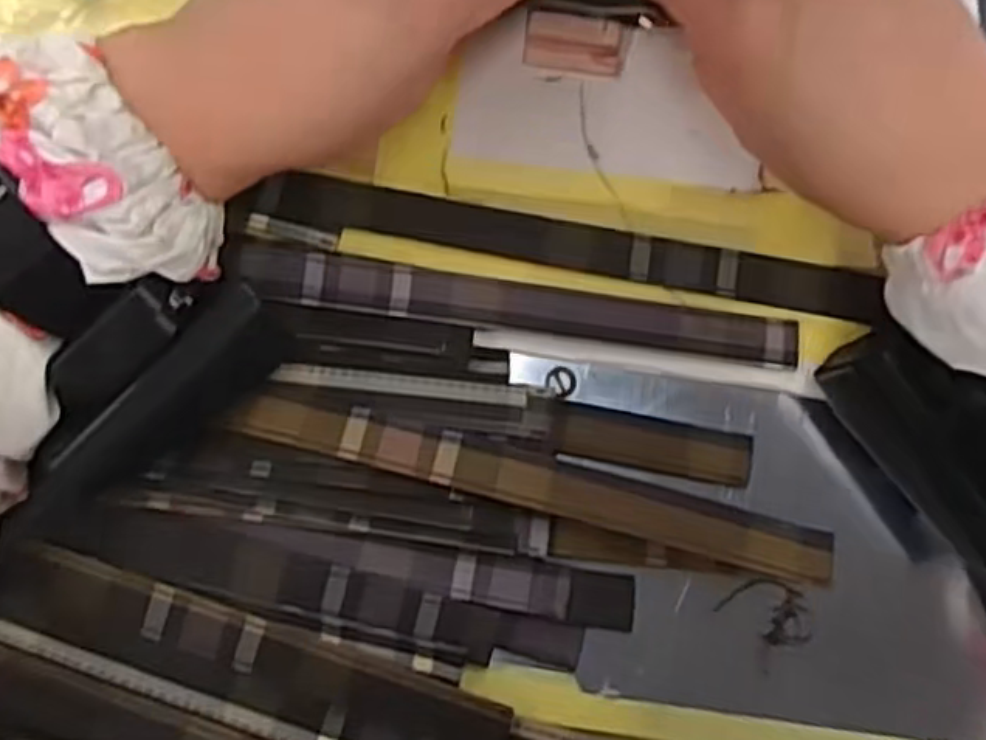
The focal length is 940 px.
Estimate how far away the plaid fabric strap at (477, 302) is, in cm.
29.1
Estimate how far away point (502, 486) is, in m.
0.26
